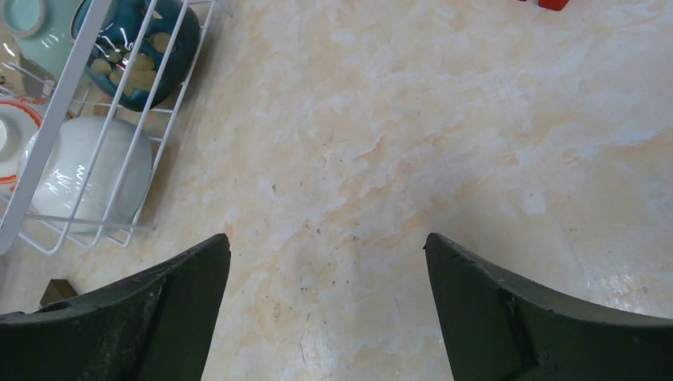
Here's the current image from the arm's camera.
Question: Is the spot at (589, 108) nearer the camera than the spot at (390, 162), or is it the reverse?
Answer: The spot at (589, 108) is closer.

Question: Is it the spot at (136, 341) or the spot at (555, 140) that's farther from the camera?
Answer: I think the spot at (555, 140).

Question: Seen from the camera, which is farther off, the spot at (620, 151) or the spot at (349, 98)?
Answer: My answer is the spot at (349, 98).

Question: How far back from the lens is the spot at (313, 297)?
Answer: Around 23.2 centimetres.

